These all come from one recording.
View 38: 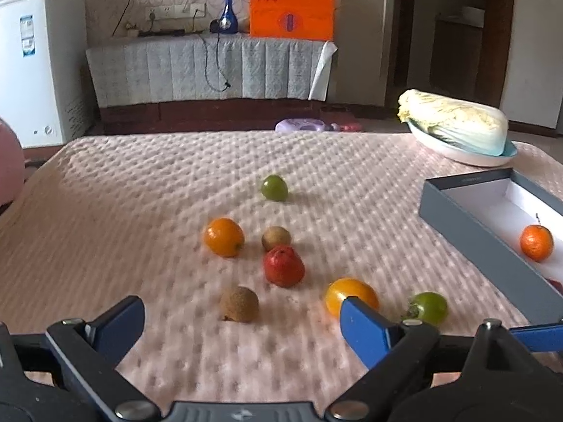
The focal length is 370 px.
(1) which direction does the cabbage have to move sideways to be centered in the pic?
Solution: Left
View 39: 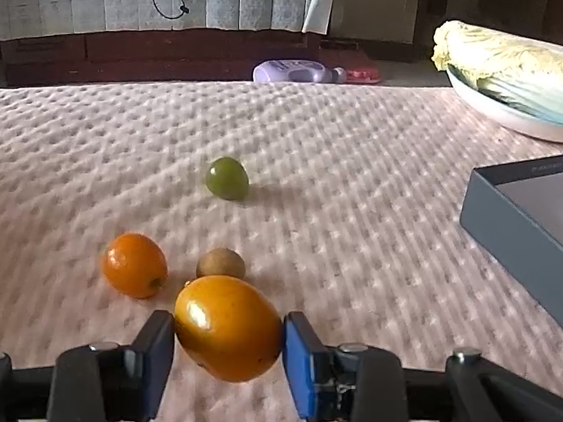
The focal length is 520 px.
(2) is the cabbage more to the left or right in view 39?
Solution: Right
